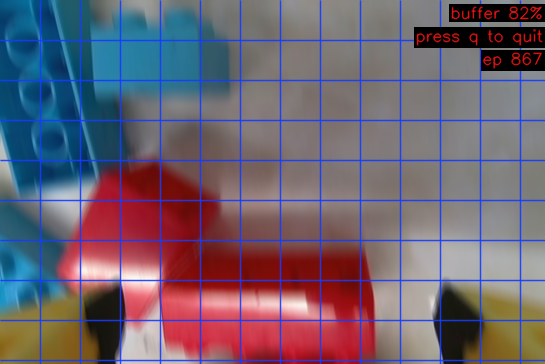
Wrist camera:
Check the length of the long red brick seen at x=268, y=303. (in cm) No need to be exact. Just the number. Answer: 6
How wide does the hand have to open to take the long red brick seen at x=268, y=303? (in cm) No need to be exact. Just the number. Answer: 3
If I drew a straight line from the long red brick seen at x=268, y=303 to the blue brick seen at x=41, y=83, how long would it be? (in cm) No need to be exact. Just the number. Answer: 10
